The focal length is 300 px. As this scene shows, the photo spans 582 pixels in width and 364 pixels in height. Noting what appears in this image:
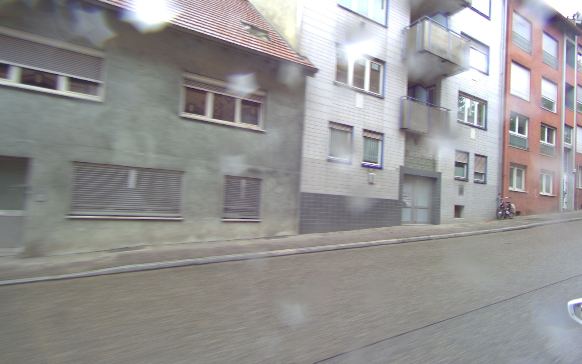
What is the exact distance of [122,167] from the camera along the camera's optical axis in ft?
24.1

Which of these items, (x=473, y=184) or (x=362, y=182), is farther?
(x=473, y=184)

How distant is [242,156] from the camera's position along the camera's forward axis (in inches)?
346

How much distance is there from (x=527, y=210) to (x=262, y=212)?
55.4 feet

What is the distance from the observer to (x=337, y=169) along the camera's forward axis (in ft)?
34.8

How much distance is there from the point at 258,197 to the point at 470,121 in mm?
11889

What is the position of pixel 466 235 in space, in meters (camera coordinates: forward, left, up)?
(10.46, -6.09, -1.74)

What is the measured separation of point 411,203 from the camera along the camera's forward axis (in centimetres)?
1296

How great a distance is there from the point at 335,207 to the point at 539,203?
50.8ft

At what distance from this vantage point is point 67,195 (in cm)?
684

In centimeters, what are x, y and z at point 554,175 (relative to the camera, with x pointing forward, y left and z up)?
(1918, -1677, 55)

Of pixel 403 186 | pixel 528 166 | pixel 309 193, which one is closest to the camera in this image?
pixel 309 193

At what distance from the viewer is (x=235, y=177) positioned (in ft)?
28.7

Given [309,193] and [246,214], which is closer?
[246,214]

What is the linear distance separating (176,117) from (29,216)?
381 cm

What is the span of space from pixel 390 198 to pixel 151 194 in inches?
340

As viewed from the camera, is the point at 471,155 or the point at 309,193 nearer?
the point at 309,193

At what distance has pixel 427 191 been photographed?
1349cm

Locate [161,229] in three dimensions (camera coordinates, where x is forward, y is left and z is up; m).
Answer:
(7.72, 3.41, -1.11)

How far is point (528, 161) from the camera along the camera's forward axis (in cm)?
1755

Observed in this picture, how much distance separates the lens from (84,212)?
23.0 feet

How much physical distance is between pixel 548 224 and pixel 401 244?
9946 millimetres

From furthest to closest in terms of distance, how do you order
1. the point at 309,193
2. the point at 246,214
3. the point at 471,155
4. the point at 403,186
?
the point at 471,155, the point at 403,186, the point at 309,193, the point at 246,214
